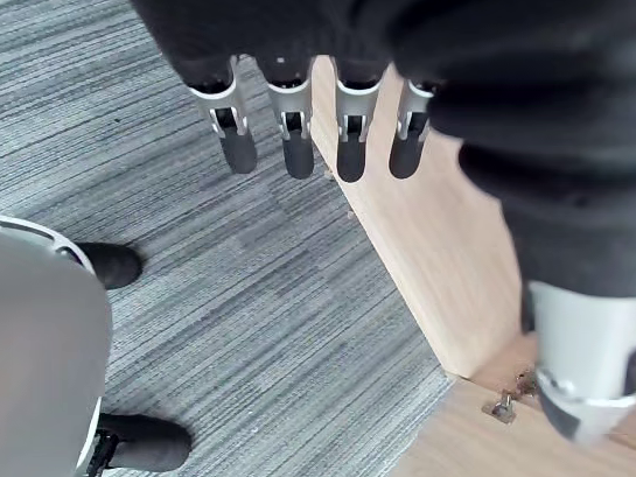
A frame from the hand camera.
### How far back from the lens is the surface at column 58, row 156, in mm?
approx. 524 mm

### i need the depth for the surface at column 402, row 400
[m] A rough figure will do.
approx. 0.66 m

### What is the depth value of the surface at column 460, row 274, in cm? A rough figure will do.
approx. 65 cm

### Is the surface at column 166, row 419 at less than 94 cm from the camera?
yes

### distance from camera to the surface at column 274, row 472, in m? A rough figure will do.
approx. 0.58 m

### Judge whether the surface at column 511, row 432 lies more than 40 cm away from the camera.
yes

